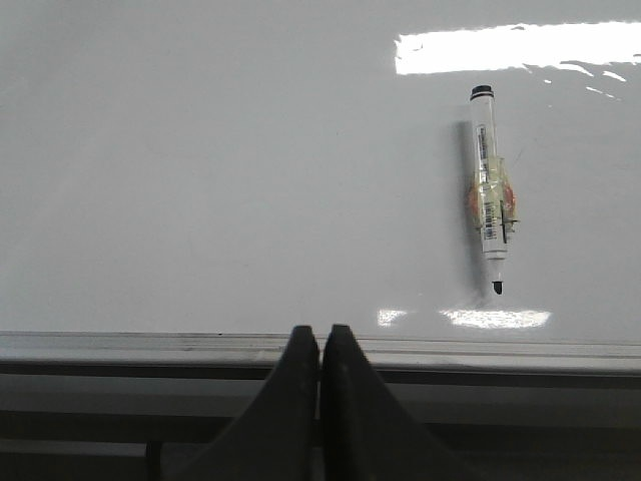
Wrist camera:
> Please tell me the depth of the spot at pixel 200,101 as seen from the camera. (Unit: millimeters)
about 372 mm
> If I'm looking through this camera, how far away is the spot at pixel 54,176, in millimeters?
about 358 mm
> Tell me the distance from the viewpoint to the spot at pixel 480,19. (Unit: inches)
about 15 in
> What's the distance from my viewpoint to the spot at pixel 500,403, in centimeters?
about 33 cm
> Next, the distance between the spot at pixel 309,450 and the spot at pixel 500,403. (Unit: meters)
about 0.30 m
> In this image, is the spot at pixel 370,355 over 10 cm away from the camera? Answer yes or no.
yes
